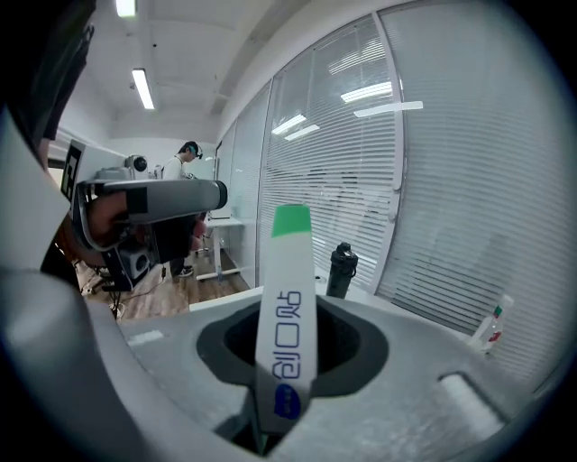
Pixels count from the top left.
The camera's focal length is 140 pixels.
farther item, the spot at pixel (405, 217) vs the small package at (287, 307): The spot at pixel (405, 217).
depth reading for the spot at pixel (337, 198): 62 centimetres.
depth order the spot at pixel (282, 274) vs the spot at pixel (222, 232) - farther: The spot at pixel (222, 232).
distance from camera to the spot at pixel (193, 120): 251 centimetres.
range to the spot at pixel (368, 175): 50 centimetres.
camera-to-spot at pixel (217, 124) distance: 290 centimetres.
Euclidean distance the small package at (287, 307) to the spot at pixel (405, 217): 54 centimetres.
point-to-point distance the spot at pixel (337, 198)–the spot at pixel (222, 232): 254 centimetres.
